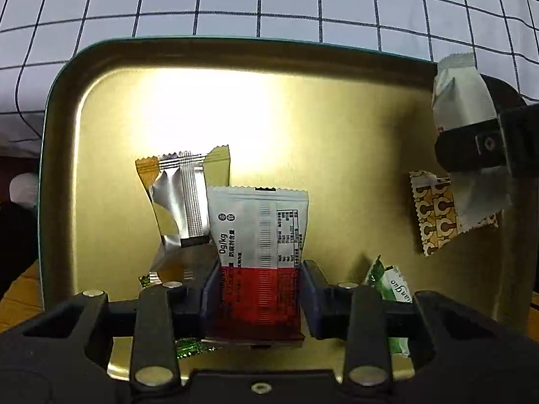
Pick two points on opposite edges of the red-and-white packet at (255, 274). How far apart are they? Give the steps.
True span ≈ 6.6 cm
Opposite edges: (254, 337), (257, 188)
Apparent span = √((257 − 254)² + (337 − 188)²) = 149 px
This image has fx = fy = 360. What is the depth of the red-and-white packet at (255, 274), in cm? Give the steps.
Depth = focal length × true span ÷ apparent span = 360 × 6.6 ÷ 149 = 15.9 cm
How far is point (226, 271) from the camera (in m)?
0.15
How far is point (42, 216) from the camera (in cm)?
17.5
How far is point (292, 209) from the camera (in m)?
0.16
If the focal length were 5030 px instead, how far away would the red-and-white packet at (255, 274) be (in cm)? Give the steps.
Depth = focal length × true span ÷ apparent span = 5030 × 6.6 ÷ 149 = 222.8 cm
